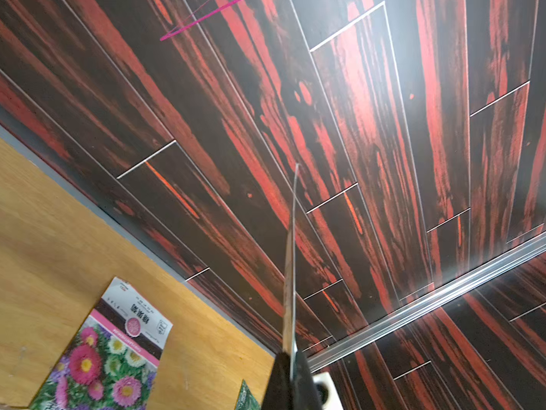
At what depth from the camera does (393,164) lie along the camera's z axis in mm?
474

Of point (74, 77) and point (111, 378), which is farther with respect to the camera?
point (74, 77)

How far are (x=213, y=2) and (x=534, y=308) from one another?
0.911 metres

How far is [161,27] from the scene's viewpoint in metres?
0.317

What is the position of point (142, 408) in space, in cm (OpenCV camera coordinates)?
(-15.3, 22.4, 30.1)

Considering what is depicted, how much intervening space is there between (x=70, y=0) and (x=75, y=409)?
38.7cm

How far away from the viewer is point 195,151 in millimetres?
400

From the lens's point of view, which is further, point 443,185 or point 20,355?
point 443,185

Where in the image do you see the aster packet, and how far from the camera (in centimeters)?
(103, 375), 28.4 centimeters

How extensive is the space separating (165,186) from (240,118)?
0.513 ft

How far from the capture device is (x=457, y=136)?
0.467 metres

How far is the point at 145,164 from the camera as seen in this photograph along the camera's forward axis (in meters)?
0.399

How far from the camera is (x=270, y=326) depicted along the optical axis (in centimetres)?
67.8

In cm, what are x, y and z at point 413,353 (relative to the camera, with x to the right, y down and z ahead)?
(38.9, 38.4, 68.0)

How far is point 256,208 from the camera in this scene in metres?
0.472

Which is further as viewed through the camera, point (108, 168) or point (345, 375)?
point (345, 375)

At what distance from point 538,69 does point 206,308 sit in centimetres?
71.6

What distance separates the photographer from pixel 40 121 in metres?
0.348
